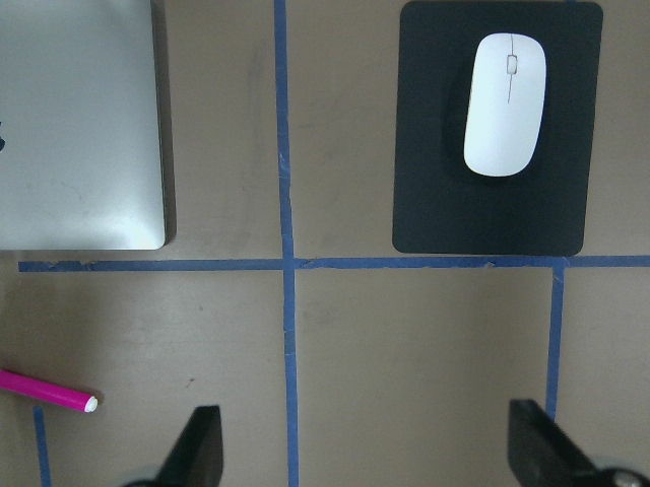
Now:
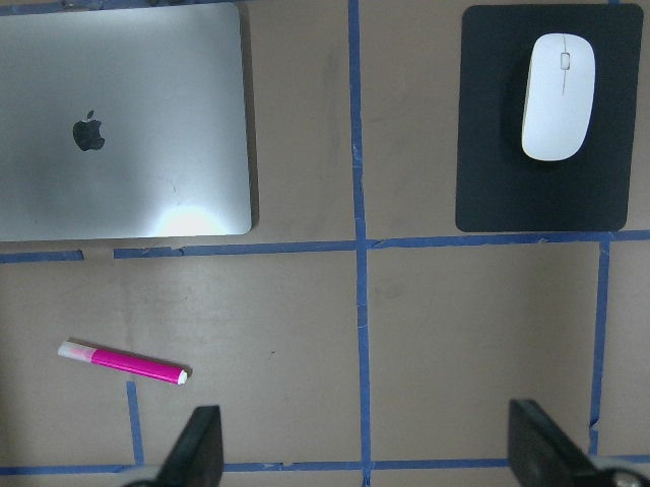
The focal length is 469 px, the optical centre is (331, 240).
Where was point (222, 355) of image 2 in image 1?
[136, 381]
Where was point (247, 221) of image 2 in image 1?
[160, 235]
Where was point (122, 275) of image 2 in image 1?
[27, 291]
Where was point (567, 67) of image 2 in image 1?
[514, 71]
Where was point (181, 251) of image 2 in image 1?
[91, 265]
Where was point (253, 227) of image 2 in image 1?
[168, 242]
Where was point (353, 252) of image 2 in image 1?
[280, 271]
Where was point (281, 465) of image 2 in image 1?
out of view
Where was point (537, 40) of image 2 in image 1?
[482, 40]
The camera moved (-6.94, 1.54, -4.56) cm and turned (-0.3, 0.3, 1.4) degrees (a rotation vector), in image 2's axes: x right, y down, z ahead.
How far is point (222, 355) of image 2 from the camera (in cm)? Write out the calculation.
Match in image 1: (136, 381)
Lens distortion: small
Without the rotation = (136, 381) rotated by (0.3, -0.3, -1.4) degrees = (137, 383)
Parallax in x = 137 - 222 = -85 px
Pixels from centre = 137 - 331 = -194 px
Depth = (focal length * move right - pixels from centre * move ahead) / parallax = (469 * (-6.94) - (-194) * (-4.56)) / (-85) = (-3254.86 - 884.64) / (-85) = -4139.5 / (-85) = 48.7 cm
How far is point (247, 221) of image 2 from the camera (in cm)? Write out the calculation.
Match in image 1: (160, 235)
Lens distortion: small
Without the rotation = (160, 235) rotated by (0.3, -0.3, -1.4) degrees = (157, 237)
Parallax in x = 157 - 247 = -90 px
Pixels from centre = 157 - 331 = -174 px
Depth = (focal length * move right - pixels from centre * move ahead) / parallax = (469 * (-6.94) - (-174) * (-4.56)) / (-90) = (-3254.86 - 793.44) / (-90) = -4048.3 / (-90) = 45.0 cm
